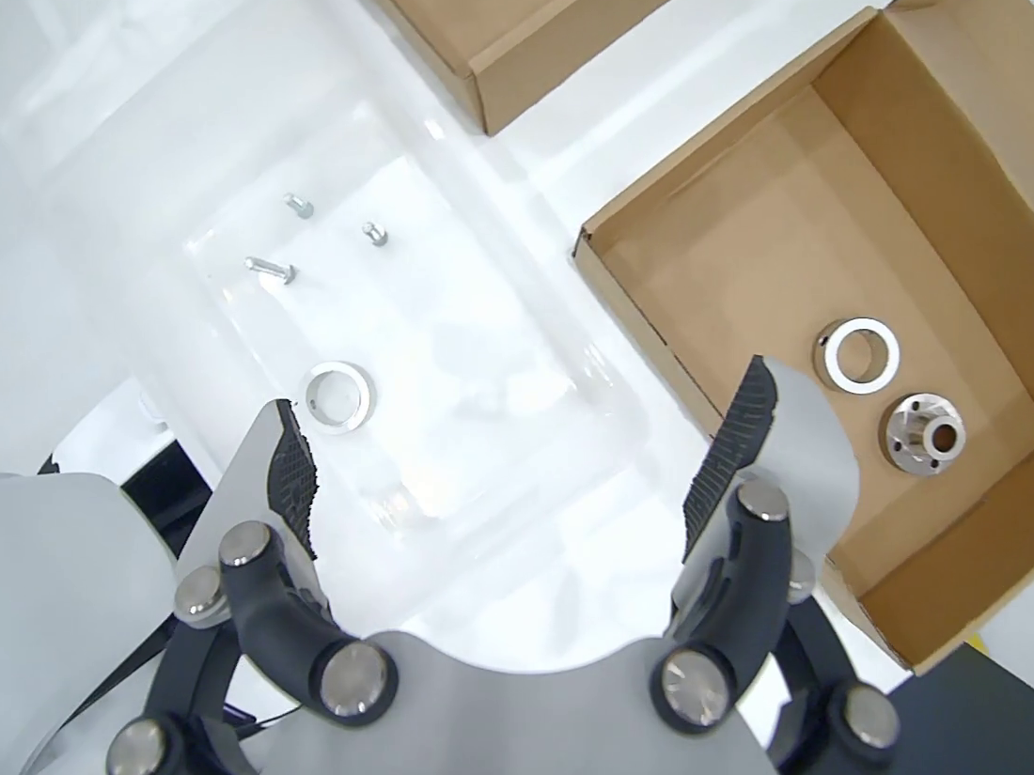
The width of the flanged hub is 5.1 centimeters.
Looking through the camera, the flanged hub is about 27.7 centimeters away.
